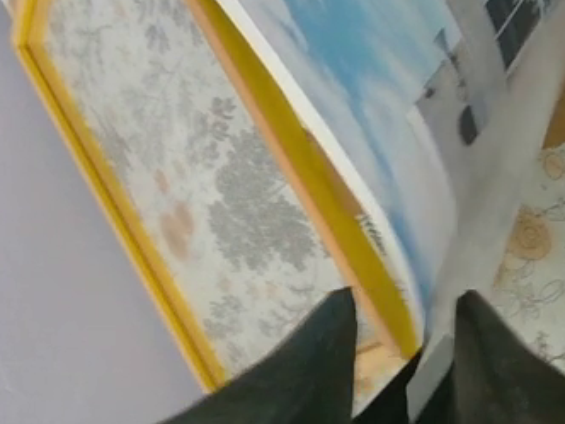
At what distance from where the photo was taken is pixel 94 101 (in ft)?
2.335

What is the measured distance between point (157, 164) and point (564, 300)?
402 mm

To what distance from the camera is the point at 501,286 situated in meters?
0.371

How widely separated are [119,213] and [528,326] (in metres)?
0.471

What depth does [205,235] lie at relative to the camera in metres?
0.631

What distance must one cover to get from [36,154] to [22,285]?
142 mm

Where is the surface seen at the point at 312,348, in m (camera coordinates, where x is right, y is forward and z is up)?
(0.005, 0.110, -0.020)

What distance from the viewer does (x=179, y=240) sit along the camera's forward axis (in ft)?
2.223

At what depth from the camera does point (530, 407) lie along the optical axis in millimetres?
82

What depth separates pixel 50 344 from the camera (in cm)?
78.3

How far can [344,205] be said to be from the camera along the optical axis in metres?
0.450

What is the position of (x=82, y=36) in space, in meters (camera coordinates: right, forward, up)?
(-0.169, 0.674, 0.152)

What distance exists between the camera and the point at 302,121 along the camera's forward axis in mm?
457

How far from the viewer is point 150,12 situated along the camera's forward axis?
0.561m

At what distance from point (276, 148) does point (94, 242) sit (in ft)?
1.391

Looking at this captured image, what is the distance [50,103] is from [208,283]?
9.79 inches

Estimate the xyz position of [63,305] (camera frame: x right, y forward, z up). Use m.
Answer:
(-0.219, 0.799, -0.096)
